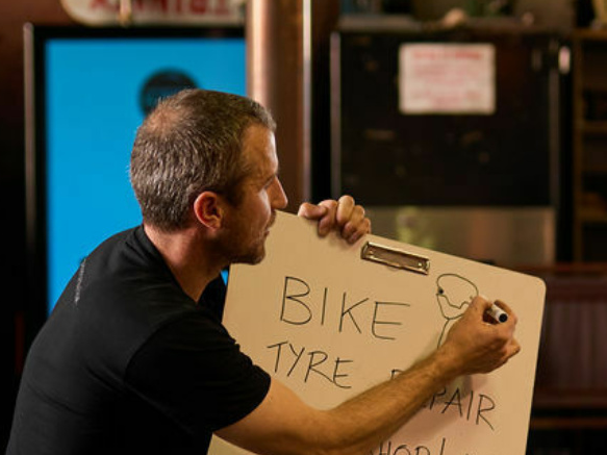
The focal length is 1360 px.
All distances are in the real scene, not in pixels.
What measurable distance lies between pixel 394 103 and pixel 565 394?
176cm

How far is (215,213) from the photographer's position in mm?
2408

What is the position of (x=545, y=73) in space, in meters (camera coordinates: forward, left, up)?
(6.86, -1.22, 0.78)

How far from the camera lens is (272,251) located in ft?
8.16

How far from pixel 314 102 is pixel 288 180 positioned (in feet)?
6.27

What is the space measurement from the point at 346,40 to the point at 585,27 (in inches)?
51.9

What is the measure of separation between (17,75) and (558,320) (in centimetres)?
328

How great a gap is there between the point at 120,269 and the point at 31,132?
4.61m

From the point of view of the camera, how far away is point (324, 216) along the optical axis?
248cm

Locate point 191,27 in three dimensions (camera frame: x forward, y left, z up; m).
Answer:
(6.83, 0.55, 0.97)

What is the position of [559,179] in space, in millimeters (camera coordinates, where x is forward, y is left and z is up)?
(6960, -1315, 247)

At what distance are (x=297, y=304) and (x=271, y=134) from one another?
0.31 meters

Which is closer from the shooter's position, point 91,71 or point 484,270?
point 484,270

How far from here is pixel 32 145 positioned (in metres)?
6.86

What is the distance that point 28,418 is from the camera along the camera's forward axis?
7.96ft

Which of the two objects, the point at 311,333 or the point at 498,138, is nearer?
the point at 311,333

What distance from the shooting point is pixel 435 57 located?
6850 millimetres

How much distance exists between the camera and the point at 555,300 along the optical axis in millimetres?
6065

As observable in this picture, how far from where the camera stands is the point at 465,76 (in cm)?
686

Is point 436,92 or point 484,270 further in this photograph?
point 436,92

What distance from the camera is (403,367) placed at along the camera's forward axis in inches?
95.9
